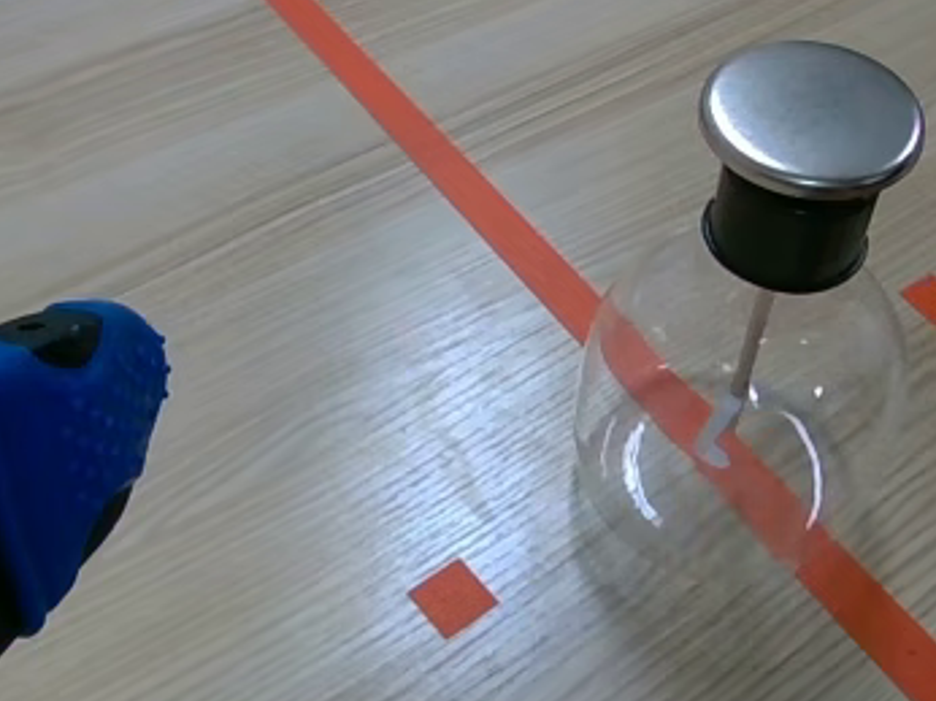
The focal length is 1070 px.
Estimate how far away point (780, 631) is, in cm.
31.7
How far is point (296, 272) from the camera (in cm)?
40.1
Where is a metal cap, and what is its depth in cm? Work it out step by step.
Position in the image: (807, 120)
Edges: (702, 120), (921, 120)
Size in pixels = 921 - 702 = 219 px
Physical size ≈ 4.8 cm
Depth = focal length × physical size / size in pixels = 1070 × 4.8 / 219 = 23.5 cm
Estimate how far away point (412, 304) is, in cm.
39.3
